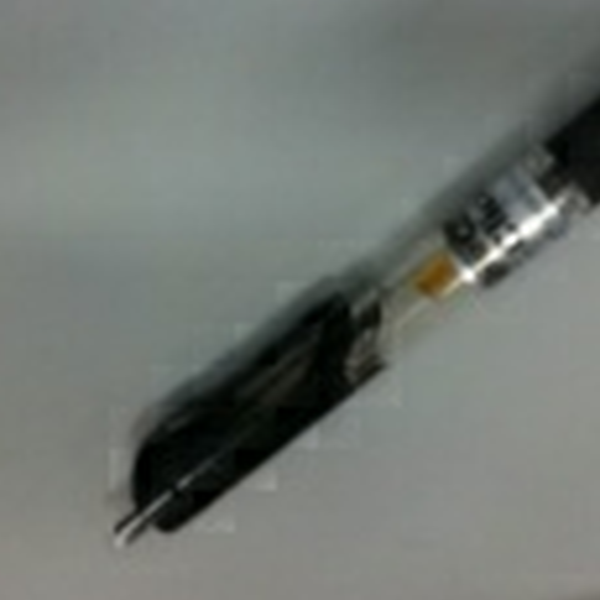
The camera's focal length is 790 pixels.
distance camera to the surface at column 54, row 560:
15 centimeters.
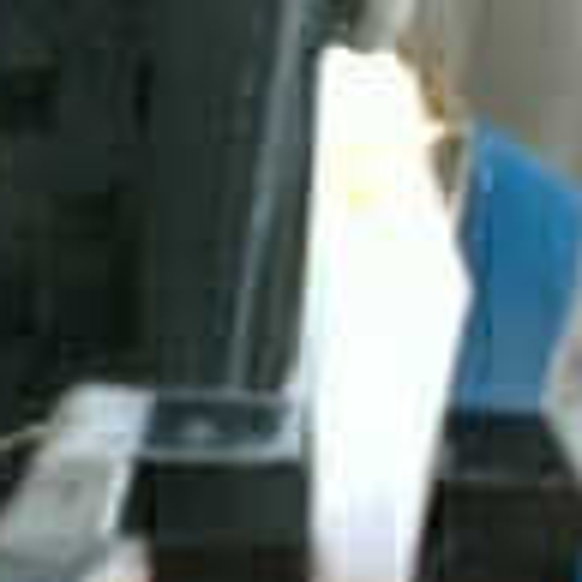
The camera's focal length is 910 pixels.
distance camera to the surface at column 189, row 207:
22 centimeters.
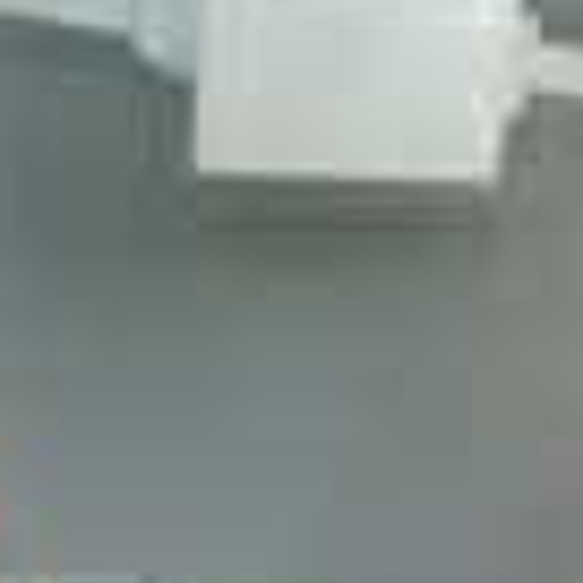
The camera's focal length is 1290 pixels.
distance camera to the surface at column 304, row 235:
22 centimeters.
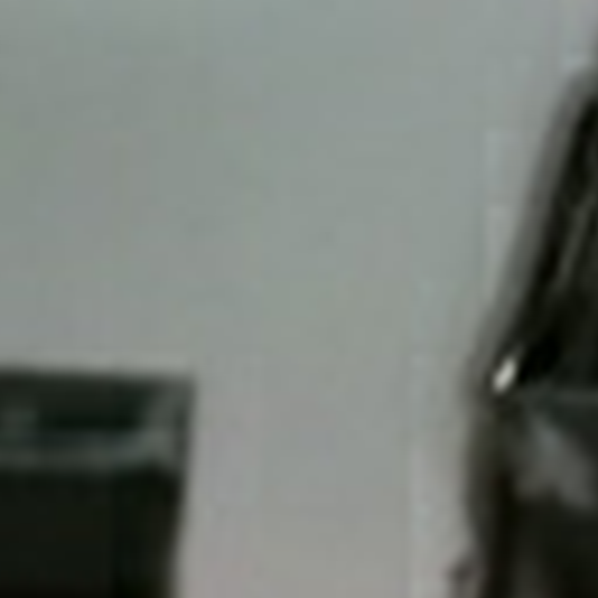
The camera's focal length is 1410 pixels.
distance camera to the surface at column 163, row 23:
15 centimeters.
